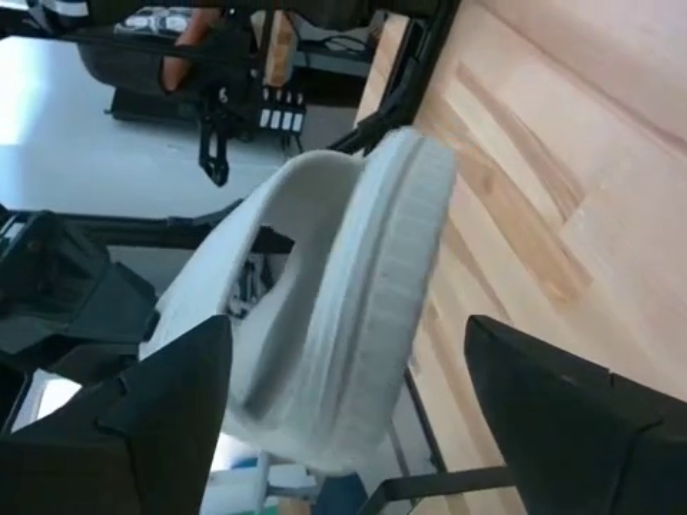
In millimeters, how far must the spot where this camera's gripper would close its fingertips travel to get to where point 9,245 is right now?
154

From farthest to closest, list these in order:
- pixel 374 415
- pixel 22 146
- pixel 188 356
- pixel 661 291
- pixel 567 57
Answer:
1. pixel 22 146
2. pixel 567 57
3. pixel 661 291
4. pixel 374 415
5. pixel 188 356

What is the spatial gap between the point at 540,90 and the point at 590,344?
0.689 feet

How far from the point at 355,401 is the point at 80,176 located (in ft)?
16.453

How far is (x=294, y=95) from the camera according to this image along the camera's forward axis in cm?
177.1

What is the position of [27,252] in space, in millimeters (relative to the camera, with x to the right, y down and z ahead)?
(-126, -2, 178)

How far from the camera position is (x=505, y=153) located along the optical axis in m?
0.436

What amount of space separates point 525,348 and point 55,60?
5235 mm

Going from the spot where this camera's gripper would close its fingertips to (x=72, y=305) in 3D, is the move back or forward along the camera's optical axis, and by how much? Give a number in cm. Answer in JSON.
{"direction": "forward", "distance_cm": 6.4}

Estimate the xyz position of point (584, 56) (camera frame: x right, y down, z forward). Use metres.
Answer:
(0.181, -0.151, 0.357)

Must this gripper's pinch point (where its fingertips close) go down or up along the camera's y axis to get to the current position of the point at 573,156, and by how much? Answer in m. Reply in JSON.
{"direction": "up", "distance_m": 0.095}

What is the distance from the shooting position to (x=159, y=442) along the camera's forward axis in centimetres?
6.4

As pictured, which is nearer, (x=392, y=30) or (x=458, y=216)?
(x=458, y=216)

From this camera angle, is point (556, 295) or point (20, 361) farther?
point (556, 295)

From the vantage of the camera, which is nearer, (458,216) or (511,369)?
(511,369)

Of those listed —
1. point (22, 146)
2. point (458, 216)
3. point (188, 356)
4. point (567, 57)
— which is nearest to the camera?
point (188, 356)

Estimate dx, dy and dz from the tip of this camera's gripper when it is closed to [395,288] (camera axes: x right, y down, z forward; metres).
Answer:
(0.006, -0.012, -0.014)

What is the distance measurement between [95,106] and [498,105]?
15.940ft

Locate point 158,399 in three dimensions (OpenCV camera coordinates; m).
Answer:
(-0.026, 0.020, 0.064)

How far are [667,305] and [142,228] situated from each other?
23.16 inches

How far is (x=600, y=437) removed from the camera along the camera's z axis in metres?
0.068

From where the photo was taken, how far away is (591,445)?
7.0 centimetres

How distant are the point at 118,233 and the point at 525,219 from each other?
1.675 feet

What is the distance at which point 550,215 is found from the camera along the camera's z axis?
0.384 metres

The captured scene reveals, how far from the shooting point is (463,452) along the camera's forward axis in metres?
0.484

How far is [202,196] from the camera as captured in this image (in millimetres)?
4591

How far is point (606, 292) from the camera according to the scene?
334mm
